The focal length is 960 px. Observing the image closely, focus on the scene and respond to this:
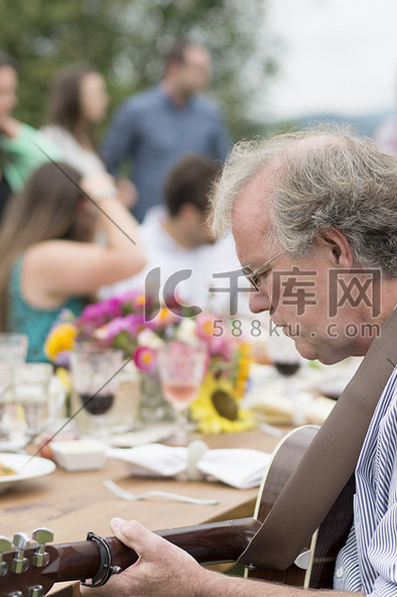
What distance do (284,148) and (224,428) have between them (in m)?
1.13

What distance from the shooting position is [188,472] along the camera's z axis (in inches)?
82.6

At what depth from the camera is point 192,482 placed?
2.10 meters

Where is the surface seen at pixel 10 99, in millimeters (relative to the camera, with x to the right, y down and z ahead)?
(-833, -885, 4327)

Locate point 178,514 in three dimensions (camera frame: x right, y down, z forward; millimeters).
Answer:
(-37, 415, 1848)

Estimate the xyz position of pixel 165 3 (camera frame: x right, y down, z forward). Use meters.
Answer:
(-0.48, -4.34, 14.19)

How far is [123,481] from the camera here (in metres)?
2.10

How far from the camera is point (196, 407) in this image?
2574 mm

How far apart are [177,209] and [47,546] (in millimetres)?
3379

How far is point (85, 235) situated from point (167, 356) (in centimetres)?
113

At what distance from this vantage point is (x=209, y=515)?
1.84 m

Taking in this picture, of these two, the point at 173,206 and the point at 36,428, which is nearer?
the point at 36,428

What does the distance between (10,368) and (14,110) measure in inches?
440

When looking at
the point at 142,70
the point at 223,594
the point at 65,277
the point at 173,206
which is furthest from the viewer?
the point at 142,70

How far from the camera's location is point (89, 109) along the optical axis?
5251mm

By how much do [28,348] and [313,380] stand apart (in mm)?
989

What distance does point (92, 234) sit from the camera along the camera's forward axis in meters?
3.52

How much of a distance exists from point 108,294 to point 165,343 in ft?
7.18

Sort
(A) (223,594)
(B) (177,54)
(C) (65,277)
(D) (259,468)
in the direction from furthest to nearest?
(B) (177,54), (C) (65,277), (D) (259,468), (A) (223,594)

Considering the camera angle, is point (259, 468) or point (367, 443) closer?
point (367, 443)

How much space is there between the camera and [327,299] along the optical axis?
61.3 inches

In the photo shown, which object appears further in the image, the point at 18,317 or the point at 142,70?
the point at 142,70

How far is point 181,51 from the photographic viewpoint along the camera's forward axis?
6188 millimetres
